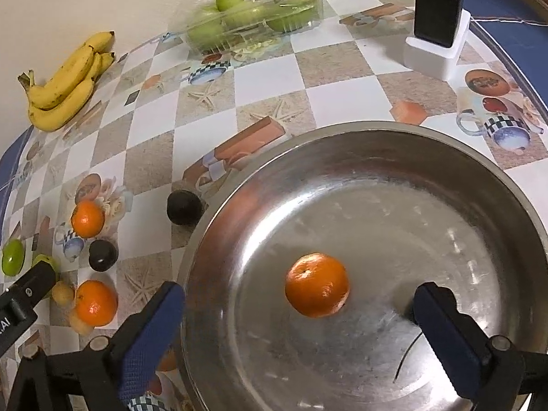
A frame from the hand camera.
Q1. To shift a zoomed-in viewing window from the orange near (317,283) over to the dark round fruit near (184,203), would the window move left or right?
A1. left

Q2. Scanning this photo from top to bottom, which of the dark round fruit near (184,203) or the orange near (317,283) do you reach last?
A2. the orange

